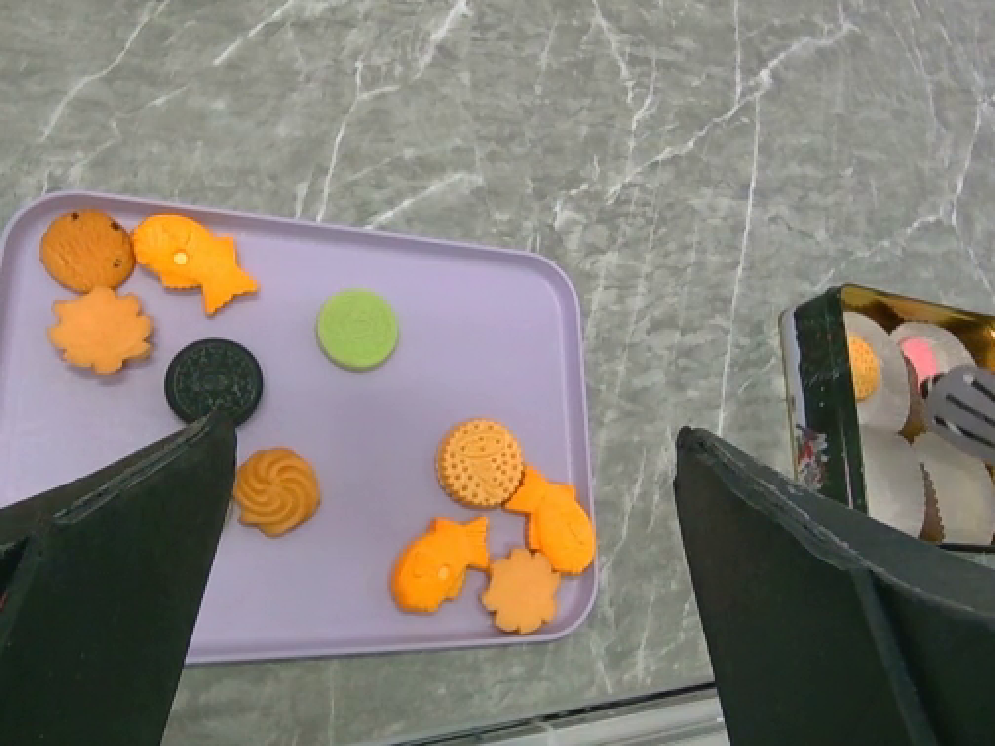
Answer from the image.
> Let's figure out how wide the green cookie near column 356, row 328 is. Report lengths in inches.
1.7
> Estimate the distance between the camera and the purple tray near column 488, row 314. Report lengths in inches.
18.0
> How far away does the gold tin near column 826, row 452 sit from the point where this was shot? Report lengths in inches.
19.5
